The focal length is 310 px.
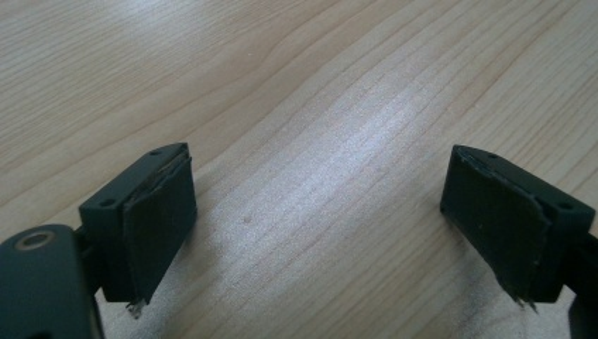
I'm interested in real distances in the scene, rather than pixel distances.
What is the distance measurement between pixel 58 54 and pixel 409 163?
0.490 ft

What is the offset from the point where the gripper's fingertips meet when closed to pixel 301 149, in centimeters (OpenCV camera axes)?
(-0.9, -1.0, 0.1)

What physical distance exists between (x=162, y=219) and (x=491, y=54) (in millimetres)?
145

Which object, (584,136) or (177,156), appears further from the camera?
(584,136)

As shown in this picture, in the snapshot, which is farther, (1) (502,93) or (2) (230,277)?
(1) (502,93)

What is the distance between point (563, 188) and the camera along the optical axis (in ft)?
0.354

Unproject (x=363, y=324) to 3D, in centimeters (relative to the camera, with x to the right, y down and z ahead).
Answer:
(1.9, 4.5, 9.0)

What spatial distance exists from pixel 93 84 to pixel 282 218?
3.71 inches

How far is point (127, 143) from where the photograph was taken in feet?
0.366

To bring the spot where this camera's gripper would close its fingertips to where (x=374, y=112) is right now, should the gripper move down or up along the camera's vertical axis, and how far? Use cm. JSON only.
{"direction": "up", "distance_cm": 2.4}

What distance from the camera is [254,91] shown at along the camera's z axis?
0.122 metres

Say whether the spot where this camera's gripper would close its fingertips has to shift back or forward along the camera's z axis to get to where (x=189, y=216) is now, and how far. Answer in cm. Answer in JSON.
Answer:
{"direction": "back", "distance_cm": 1.8}

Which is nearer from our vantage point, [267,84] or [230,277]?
[230,277]

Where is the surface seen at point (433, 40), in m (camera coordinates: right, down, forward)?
(0.060, -0.058, 0.135)

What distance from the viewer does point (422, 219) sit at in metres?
0.103

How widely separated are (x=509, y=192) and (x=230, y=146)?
0.086 metres

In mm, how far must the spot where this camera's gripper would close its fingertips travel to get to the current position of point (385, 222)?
26

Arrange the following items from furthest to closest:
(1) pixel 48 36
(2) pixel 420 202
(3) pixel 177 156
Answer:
(1) pixel 48 36
(2) pixel 420 202
(3) pixel 177 156

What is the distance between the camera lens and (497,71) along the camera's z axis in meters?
0.129

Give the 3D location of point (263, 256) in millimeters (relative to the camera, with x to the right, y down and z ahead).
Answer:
(-11, 27, 97)

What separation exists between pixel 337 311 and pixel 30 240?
77 millimetres

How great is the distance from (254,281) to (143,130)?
6.9 cm

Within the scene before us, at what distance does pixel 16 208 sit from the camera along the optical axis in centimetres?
10.1

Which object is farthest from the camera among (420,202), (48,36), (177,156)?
(48,36)

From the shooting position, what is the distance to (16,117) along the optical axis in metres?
0.115

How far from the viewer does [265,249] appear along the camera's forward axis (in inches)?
3.85

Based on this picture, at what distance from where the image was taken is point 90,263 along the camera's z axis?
61 millimetres
